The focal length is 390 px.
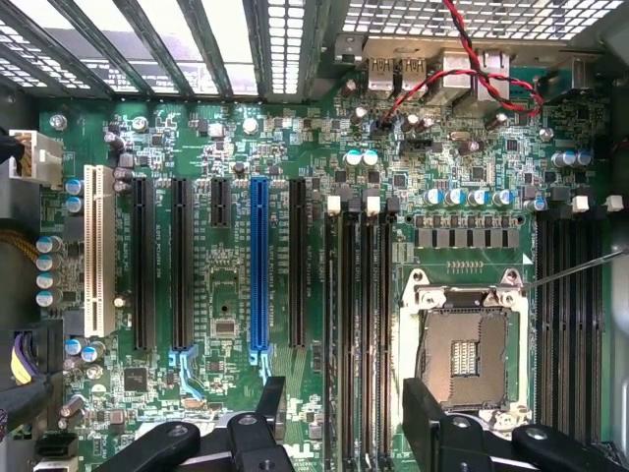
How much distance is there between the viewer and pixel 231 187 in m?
0.210

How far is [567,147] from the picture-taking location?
0.225 m

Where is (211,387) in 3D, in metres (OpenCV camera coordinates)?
(-0.055, 0.080, 0.209)

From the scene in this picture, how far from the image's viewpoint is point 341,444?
0.695 feet

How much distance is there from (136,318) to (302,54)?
15.0 centimetres

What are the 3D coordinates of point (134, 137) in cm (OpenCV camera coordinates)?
(-9.6, -5.5, 20.5)

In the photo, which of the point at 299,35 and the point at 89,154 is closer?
the point at 299,35

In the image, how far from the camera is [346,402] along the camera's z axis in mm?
213

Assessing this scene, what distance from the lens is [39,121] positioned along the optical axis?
7.88 inches

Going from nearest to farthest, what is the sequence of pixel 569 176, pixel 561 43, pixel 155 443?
pixel 155 443 < pixel 561 43 < pixel 569 176

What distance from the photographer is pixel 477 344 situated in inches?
8.65

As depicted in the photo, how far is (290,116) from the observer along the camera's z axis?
0.212 metres

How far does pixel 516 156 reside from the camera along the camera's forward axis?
222 mm

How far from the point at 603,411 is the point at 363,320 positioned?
0.154 metres

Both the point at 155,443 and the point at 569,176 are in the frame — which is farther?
the point at 569,176

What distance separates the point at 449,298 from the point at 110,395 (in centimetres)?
19.2

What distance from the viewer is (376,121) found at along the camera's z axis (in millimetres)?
203

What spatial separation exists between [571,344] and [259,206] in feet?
0.645

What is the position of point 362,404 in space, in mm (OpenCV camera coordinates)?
(27, 91, 213)

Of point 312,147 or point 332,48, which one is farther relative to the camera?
point 312,147

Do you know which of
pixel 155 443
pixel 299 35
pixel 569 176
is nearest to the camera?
pixel 155 443

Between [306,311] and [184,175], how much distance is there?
9.9cm
